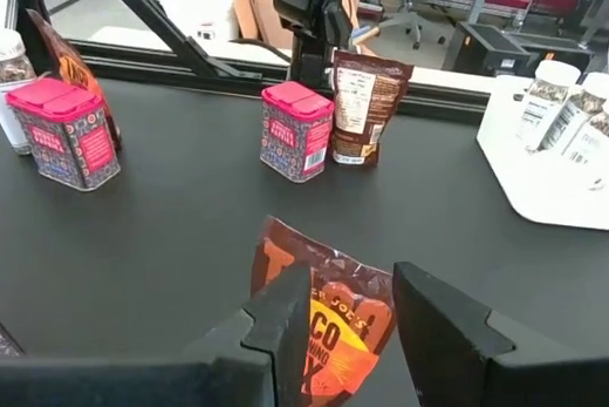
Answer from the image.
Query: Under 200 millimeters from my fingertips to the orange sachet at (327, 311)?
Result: yes
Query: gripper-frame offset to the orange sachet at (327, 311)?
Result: 6 millimeters left, 57 millimeters down, 64 millimeters forward
